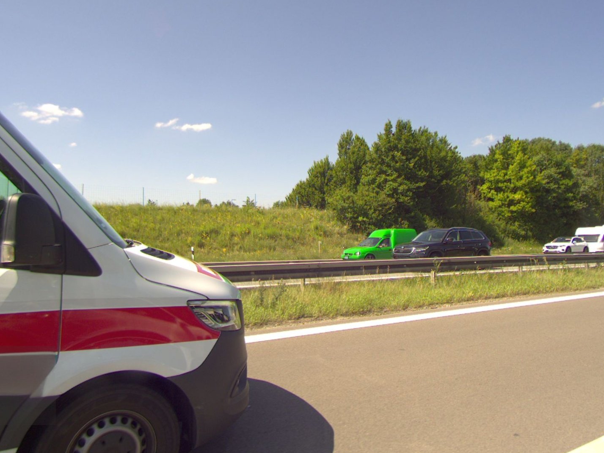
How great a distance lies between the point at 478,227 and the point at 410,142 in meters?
13.0

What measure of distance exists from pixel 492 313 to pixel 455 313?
2.04 ft

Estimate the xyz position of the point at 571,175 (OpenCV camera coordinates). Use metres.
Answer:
(36.06, -6.41, 55.68)

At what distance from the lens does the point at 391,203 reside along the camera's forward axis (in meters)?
40.9

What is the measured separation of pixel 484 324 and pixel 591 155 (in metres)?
69.0

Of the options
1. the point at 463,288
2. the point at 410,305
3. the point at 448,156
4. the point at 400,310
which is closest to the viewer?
the point at 400,310

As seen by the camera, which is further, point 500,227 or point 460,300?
point 500,227

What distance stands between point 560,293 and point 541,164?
5169 centimetres

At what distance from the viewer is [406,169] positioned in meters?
43.0

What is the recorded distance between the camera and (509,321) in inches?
270

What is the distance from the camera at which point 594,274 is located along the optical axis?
12786 millimetres

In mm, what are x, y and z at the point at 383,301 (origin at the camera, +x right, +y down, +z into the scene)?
(1650, 1370, 7968)

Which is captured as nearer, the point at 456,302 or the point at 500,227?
the point at 456,302

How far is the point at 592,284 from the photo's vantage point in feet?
37.7

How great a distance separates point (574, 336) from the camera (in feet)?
19.4

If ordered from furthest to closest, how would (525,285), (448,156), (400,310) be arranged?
(448,156) > (525,285) > (400,310)

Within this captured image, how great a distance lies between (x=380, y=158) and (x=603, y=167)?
112 feet

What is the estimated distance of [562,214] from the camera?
56147mm

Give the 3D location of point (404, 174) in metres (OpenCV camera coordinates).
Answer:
(11.61, -5.39, 45.45)

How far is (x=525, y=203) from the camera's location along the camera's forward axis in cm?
5046

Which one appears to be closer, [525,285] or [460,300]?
[460,300]

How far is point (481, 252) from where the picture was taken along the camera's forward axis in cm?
1276

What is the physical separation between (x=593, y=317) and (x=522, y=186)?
167 feet
